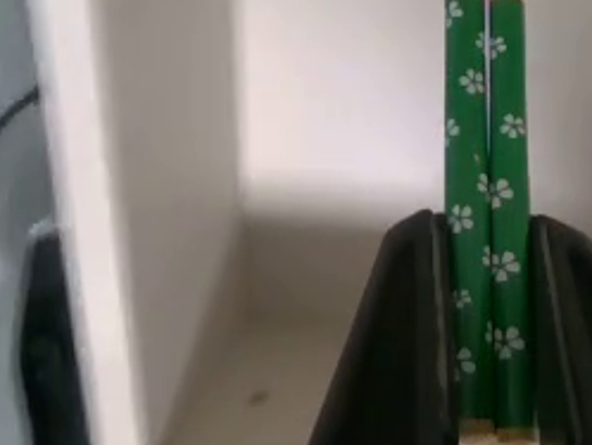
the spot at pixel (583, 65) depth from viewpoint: 0.330 metres
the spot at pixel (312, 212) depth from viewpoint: 0.383 metres
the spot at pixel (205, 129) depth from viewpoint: 0.323 metres
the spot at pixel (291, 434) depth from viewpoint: 0.323 metres
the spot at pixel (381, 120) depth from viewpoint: 0.358 metres
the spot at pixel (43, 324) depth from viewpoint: 0.655 metres
